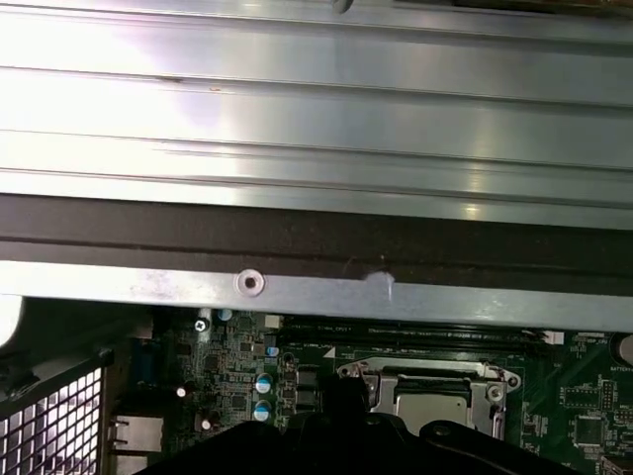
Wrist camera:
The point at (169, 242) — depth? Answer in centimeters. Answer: It's 7.0 centimeters away.
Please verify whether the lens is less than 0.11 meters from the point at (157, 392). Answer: nope
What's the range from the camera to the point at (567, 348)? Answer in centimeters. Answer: Somewhere near 21.9 centimeters.
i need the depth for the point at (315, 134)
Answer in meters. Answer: Looks like 0.243 meters.
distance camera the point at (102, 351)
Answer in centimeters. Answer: It's about 17.4 centimeters away.
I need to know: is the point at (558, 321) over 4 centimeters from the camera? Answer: yep
